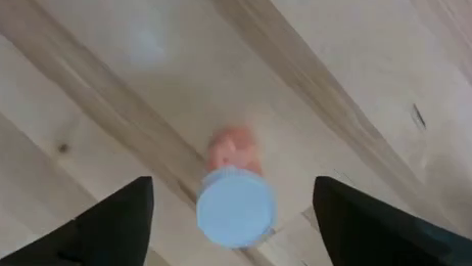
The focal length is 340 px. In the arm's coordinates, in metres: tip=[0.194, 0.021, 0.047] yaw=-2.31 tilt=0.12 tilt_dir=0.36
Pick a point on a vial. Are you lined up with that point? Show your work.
Vial: pixel (235, 202)
Where the gripper would land: (242, 196)
Offset right in the picture ≈ -0.002 m
Offset up in the picture ≈ -0.002 m
Picture right, in the arm's axes = (cos(yaw), sin(yaw)) = (cos(-2.31), sin(-2.31)) = (-0.674, -0.739)
Picture up, in the arm's axes = (-sin(yaw), cos(yaw)) = (0.739, -0.674)
Move = offset right × picture right + offset up × picture up = -0.002 × (-0.674, -0.739) + (-0.002) × (0.739, -0.674) = (0.000, 0.003) m
Target = tip + move = (0.194, 0.021) + (0.000, 0.003) = (0.194, 0.024) m
Distance to move = √(0.000² + 0.003²) = 0.003 m
Lined up (within 0.02 m)? 0.003 < 0.02, so yes
